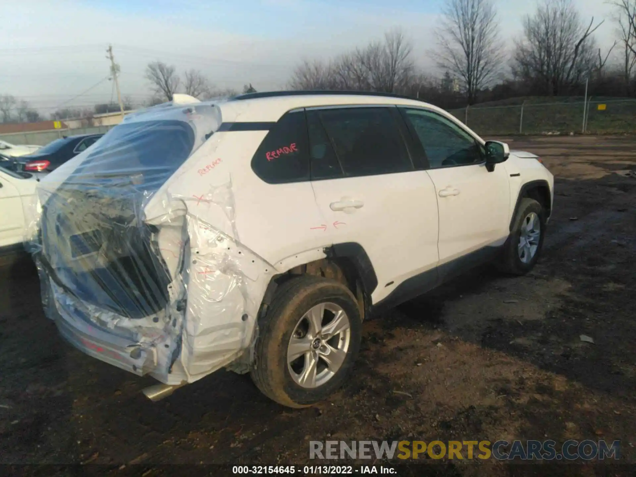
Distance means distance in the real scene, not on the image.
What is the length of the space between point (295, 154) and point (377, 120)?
97cm

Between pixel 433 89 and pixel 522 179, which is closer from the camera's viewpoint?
pixel 522 179

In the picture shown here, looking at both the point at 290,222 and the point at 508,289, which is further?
the point at 508,289

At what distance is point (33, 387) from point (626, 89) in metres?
45.4

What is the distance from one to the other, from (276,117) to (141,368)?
1.62 m

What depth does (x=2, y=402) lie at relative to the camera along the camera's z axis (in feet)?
10.7

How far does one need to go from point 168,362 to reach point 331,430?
3.44 ft

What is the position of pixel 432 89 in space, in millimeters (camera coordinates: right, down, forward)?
(11565, -15056, 48656)

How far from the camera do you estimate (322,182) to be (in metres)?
3.00

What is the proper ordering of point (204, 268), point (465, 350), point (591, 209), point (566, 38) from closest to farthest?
point (204, 268) → point (465, 350) → point (591, 209) → point (566, 38)

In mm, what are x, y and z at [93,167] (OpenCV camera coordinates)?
(-1520, -480, 3246)

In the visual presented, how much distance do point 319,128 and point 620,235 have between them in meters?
5.25

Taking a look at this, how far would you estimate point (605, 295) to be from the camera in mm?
4508

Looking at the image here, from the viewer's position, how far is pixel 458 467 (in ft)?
8.20

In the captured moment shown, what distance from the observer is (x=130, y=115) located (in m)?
3.77

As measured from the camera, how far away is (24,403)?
3.23m

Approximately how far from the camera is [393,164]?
352cm

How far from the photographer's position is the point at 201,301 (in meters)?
2.39

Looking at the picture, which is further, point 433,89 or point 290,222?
point 433,89

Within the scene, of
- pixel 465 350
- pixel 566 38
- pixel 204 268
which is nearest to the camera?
pixel 204 268

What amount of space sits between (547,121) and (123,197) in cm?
3345

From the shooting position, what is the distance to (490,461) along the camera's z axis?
8.31ft

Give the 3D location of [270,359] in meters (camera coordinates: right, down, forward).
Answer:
(-0.26, 0.67, 2.67)
